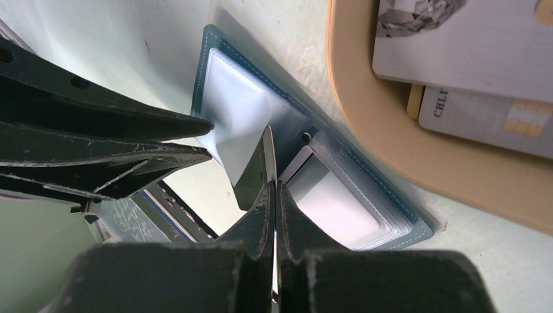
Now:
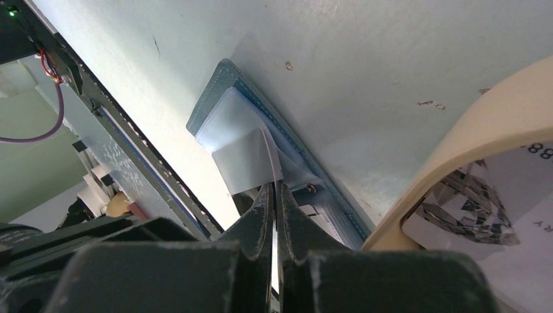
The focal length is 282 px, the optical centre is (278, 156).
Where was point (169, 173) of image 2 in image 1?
[173, 200]
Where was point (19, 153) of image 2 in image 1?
[34, 245]
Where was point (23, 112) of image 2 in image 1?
[40, 201]
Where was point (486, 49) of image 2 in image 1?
out of view
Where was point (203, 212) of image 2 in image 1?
[210, 236]
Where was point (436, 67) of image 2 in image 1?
out of view
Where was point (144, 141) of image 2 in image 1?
hidden
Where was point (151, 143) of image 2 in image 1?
hidden
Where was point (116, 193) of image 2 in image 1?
hidden
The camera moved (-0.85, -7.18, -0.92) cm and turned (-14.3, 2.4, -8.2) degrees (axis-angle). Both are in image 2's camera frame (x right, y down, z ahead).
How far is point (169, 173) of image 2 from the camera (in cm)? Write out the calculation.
Same point in image 1: (173, 200)
Lens distortion: small
Without the rotation = (173, 200) rotated by (14.3, -2.4, 8.2) degrees = (159, 113)
Parallax in y = 113 - 173 = -60 px
Pixels from centre = 113 - 156 = -43 px
Depth = (focal length * move down - pixels from centre * move ahead) / parallax = (282 * (-7.18) - (-43) * (-0.92)) / (-60) = (-2024.76 - 39.56) / (-60) = -2064.32 / (-60) = 34.4 cm
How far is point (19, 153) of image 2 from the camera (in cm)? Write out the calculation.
Same point in image 1: (34, 245)
Lens distortion: small
Without the rotation = (34, 245) rotated by (14.3, -2.4, 8.2) degrees = (15, 138)
Parallax in y = 138 - 153 = -15 px
Pixels from centre = 138 - 156 = -18 px
Depth = (focal length * move down - pixels from centre * move ahead) / parallax = (282 * (-7.18) - (-18) * (-0.92)) / (-15) = (-2024.76 - 16.56) / (-15) = -2041.32 / (-15) = 136.1 cm
